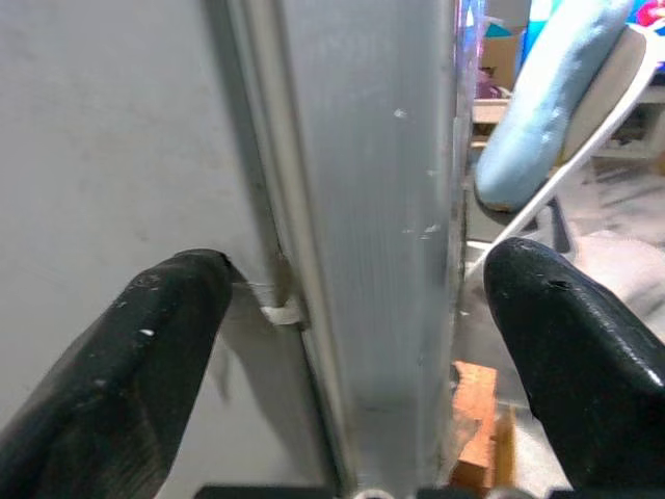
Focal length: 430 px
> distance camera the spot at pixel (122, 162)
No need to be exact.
Around 9 cm.
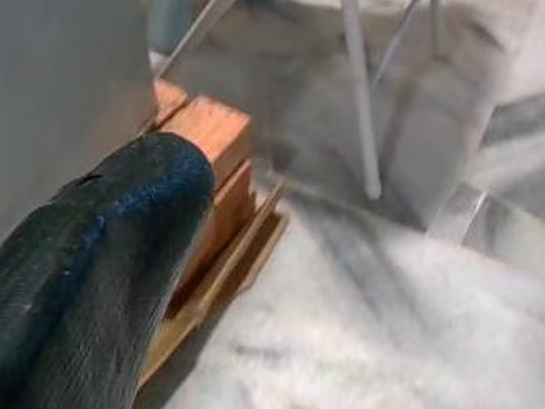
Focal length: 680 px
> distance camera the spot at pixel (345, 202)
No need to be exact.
Around 102 cm.
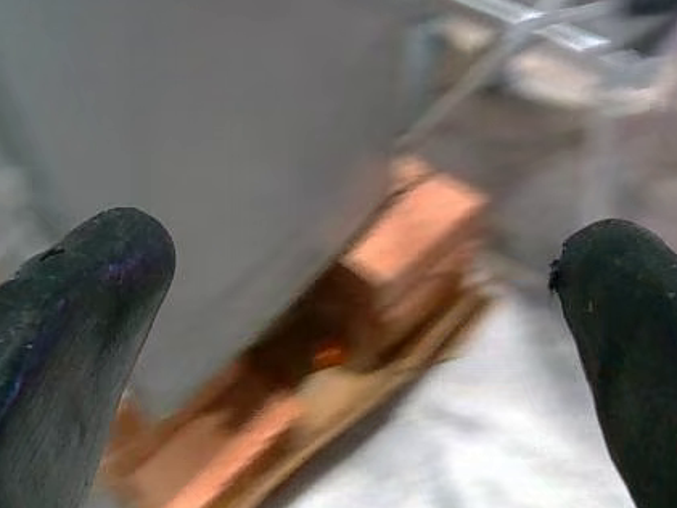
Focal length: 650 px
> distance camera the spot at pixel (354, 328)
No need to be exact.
Around 89 cm.
